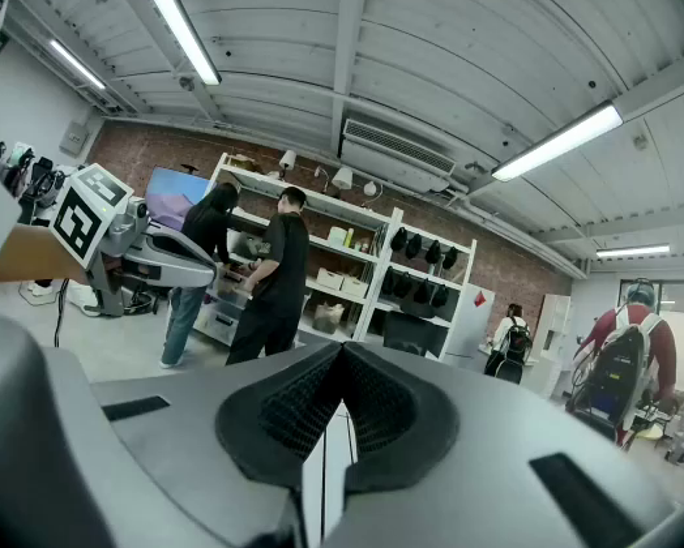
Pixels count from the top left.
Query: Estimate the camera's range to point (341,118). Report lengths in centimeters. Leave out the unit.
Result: 174
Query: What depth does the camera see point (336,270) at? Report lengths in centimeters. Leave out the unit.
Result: 258
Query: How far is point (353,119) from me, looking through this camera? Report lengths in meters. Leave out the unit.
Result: 1.68
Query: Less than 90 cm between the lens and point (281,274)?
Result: No
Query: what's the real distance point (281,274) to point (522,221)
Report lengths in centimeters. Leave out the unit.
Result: 387
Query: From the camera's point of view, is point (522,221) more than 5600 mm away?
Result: No
